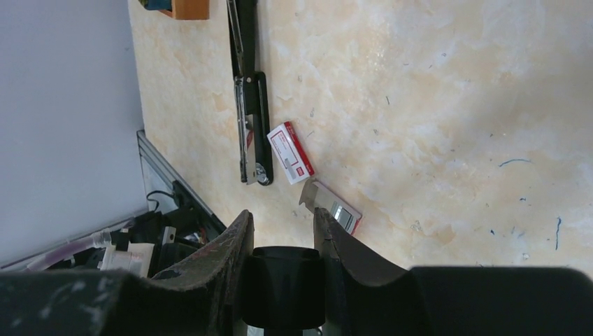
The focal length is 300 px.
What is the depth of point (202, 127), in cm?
52.3
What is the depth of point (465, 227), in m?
0.246
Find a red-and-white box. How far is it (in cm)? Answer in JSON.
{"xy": [287, 147], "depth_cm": 35.5}
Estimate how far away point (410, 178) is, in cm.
26.7
